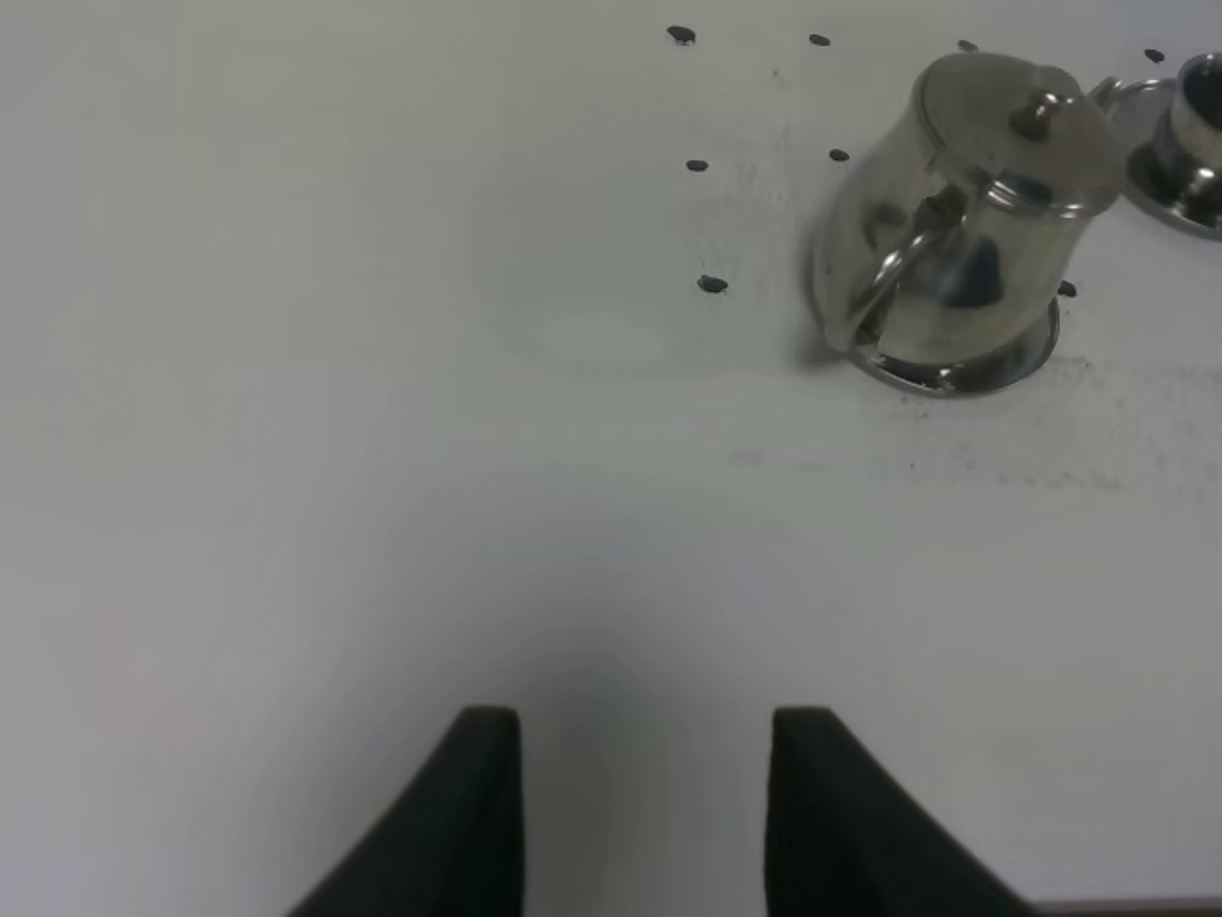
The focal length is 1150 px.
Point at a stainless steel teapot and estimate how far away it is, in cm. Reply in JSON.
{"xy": [948, 237], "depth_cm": 37.1}
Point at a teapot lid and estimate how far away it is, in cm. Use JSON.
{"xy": [1016, 128], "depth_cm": 36.2}
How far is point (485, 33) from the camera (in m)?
0.503
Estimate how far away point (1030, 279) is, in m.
0.386
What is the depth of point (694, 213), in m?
0.462
